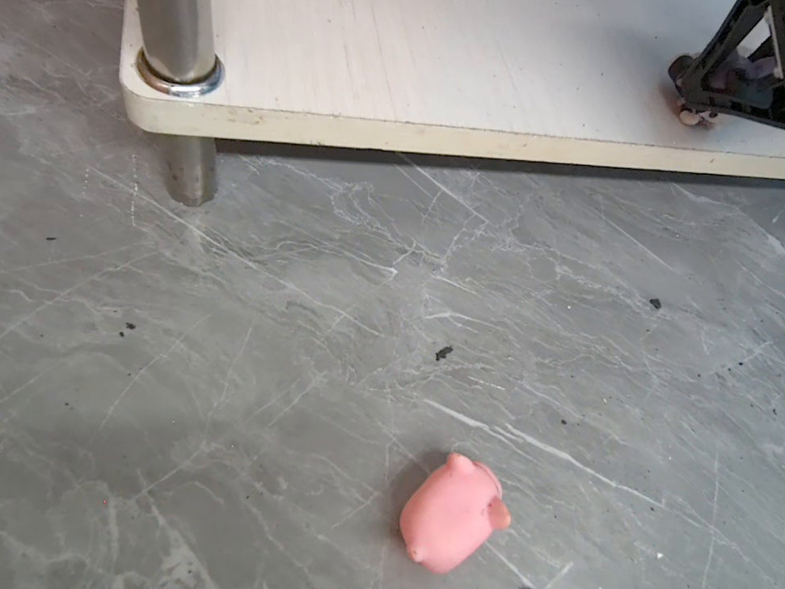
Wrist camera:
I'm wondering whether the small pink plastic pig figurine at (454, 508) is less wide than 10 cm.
yes
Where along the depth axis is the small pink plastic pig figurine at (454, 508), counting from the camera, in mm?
203
